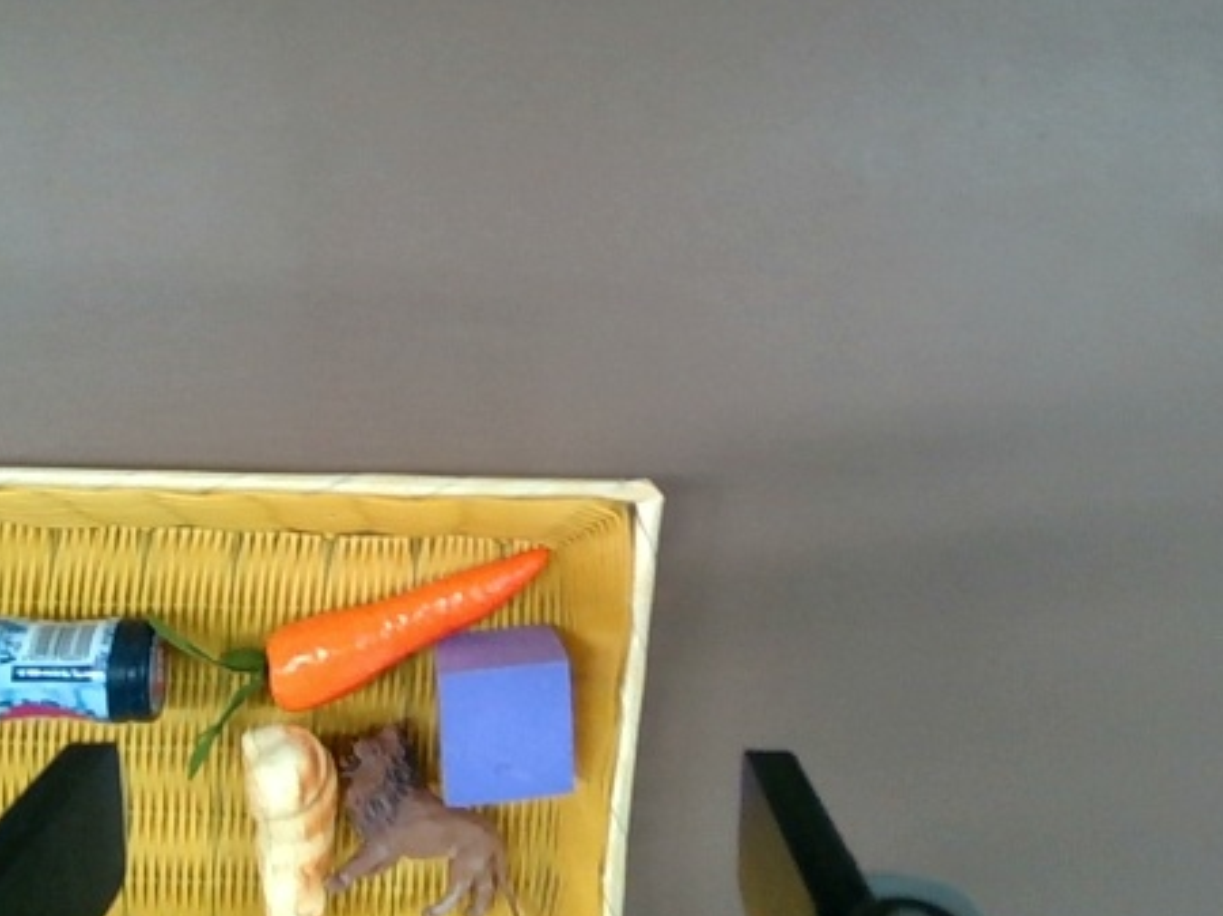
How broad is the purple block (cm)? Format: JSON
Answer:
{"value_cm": 5.8}
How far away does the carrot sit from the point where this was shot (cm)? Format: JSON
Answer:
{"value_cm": 48.9}
